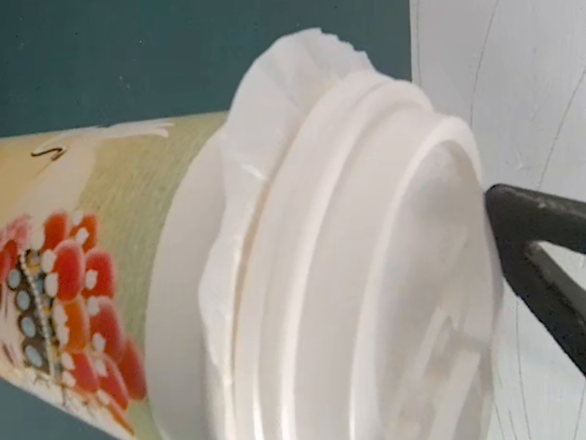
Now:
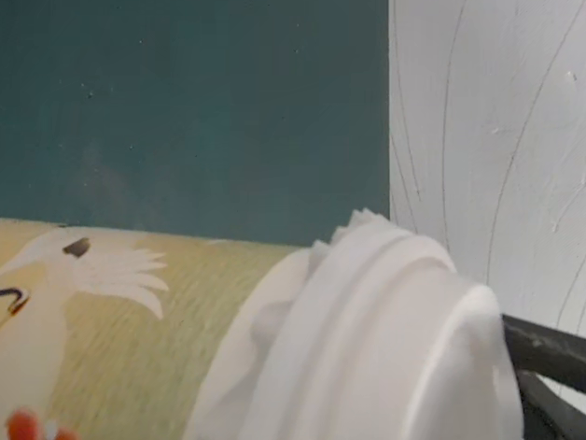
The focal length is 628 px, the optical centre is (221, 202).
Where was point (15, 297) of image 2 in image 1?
[56, 152]
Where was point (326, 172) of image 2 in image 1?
hidden
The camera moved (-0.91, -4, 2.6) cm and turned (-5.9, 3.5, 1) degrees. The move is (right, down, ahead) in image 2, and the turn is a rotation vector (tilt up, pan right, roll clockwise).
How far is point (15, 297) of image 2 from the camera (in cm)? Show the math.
Match in image 1: (56, 152)
Lens distortion: small, but non-square pixels can throw off triangulation
Estimated depth ≈ 11.1 cm
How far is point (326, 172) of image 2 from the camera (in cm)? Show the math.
Match in image 1: hidden, so can't triangulate
Estimated depth ≈ 48.6 cm
